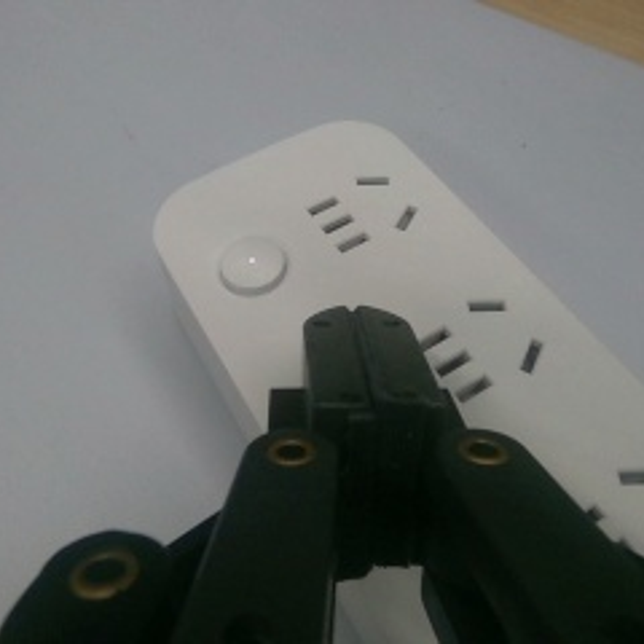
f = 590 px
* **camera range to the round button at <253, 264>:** 5.0 inches
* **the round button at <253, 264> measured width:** 0.6 inches
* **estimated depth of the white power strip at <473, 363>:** 4.5 inches
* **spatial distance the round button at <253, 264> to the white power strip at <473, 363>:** 2.0 inches
